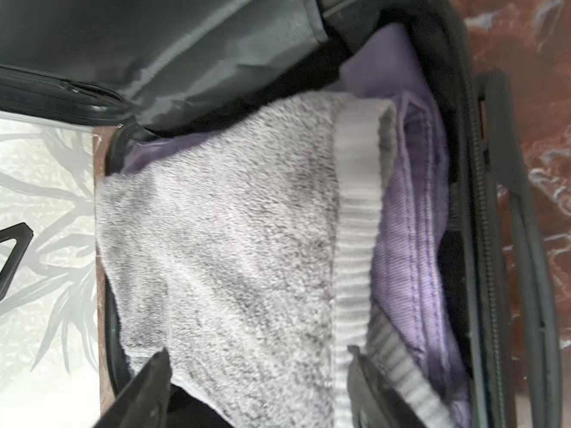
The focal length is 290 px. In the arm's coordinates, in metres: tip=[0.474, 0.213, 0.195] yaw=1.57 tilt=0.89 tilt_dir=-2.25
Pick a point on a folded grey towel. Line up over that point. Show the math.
Folded grey towel: at (231, 252)
Going straight down, the gripper lands at: (332, 321)
Gap right in the picture ≈ -0.083 m
Gap up in the picture ≈ 0.021 m
Picture right, in the arm's axes = (cos(yaw), sin(yaw)) = (cos(1.57), sin(1.57)) = (0.001, 1.000)
Picture up, in the arm's axes = (-sin(yaw), cos(yaw)) = (-1.000, 0.001)
Move = gap right × picture right + gap up × picture up = -0.083 × (0.001, 1.000) + 0.021 × (-1.000, 0.001) = (-0.021, -0.083) m
New position = tip + move = (0.474, 0.213) + (-0.021, -0.083) = (0.453, 0.130) m
Length of the move = √((-0.021)² + (-0.083)²) = 0.086 m
Already lined up (within 0.02 m)? 0.086 ≥ 0.02, so no
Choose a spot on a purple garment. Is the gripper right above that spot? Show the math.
Purple garment: at (416, 190)
Going straight down, the gripper lands at: (332, 321)
Gap right in the picture ≈ 0.027 m
Gap up in the picture ≈ 0.056 m
Picture right, in the arm's axes = (cos(yaw), sin(yaw)) = (cos(1.57), sin(1.57)) = (0.001, 1.000)
Picture up, in the arm's axes = (-sin(yaw), cos(yaw)) = (-1.000, 0.001)
Move = gap right × picture right + gap up × picture up = 0.027 × (0.001, 1.000) + 0.056 × (-1.000, 0.001) = (-0.056, 0.027) m
New position = tip + move = (0.474, 0.213) + (-0.056, 0.027) = (0.418, 0.240) m
Length of the move = √((-0.056)² + 0.027²) = 0.062 m
Lined up (within 0.02 m)? 0.062 ≥ 0.02, so no
